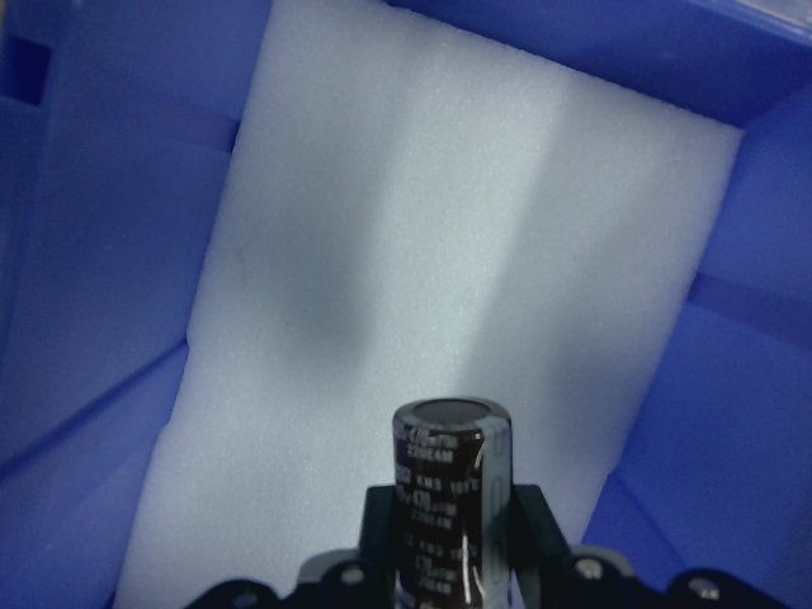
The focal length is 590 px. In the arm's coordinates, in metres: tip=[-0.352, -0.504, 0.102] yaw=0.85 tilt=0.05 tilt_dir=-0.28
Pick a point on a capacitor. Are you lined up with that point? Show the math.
Capacitor: pixel (452, 462)
Where the gripper would land: (453, 521)
Gap right in the image ≈ -0.002 m
Gap up in the image ≈ 0.028 m
Image right, in the arm's axes = (cos(yaw), sin(yaw)) = (cos(0.85), sin(0.85)) = (0.660, 0.751)
Image up, in the arm's axes = (-sin(yaw), cos(yaw)) = (-0.751, 0.660)
Move = gap right × image right + gap up × image up = -0.002 × (0.660, 0.751) + 0.028 × (-0.751, 0.660) = (-0.022, 0.017) m
Target = tip + move = (-0.352, -0.504) + (-0.022, 0.017) = (-0.374, -0.487) m
Distance to move = √((-0.022)² + 0.017²) = 0.028 m
Lined up (within 0.02 m)? 0.028 ≥ 0.02, so no
